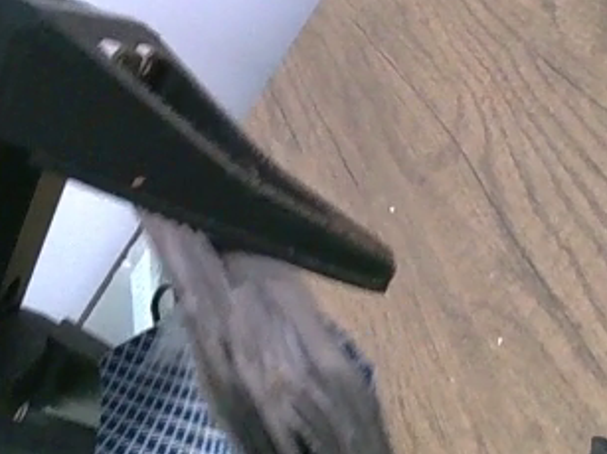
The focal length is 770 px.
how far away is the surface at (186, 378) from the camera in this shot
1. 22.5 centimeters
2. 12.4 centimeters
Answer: 2
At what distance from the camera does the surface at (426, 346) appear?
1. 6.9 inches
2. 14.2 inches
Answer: 2
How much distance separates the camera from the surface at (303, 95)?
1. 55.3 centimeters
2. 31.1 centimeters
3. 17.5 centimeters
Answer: 1
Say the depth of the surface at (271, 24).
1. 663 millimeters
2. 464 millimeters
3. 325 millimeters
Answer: 1
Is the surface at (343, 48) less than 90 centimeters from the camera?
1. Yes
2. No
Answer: 1
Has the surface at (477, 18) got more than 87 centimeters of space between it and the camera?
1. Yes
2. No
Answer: 2
